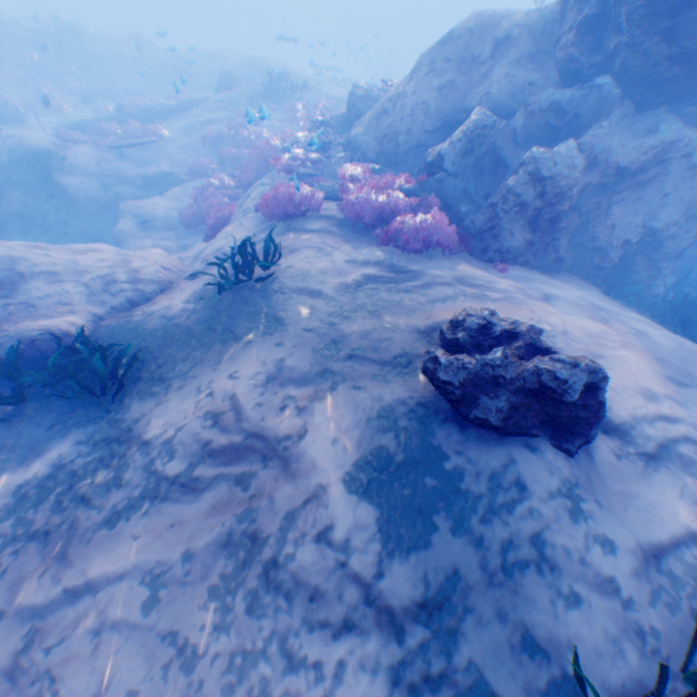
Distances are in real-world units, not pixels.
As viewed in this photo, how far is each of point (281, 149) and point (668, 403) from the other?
1474cm

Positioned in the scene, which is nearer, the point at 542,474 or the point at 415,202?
the point at 542,474

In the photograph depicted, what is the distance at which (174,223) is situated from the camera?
565 inches

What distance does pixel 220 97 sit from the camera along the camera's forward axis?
21673mm

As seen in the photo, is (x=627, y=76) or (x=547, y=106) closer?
(x=627, y=76)

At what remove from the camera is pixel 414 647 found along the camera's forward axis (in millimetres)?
3543

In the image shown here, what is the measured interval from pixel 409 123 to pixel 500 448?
10382 millimetres

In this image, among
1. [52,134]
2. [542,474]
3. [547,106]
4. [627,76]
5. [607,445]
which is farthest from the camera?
[52,134]

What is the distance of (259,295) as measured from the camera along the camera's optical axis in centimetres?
674

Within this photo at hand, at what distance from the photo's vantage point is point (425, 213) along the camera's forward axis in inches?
357

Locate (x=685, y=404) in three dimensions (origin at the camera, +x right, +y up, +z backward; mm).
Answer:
(4726, -777, -5334)

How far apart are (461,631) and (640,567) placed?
2087mm

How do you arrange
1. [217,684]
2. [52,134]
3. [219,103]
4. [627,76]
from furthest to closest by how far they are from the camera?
[219,103] > [52,134] > [627,76] > [217,684]

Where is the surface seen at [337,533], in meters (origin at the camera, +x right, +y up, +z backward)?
(-0.12, -1.91, -3.96)

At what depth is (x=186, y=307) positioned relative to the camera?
285 inches

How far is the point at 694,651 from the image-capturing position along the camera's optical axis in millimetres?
3209

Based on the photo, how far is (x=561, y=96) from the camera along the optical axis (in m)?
8.95

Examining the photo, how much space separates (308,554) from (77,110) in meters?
29.8

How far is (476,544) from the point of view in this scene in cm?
386

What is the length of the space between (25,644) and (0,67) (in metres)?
34.0

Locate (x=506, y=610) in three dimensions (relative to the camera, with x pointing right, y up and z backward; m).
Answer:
(1.51, -2.49, -3.69)

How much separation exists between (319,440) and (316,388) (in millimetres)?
717

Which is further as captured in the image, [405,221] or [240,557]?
[405,221]
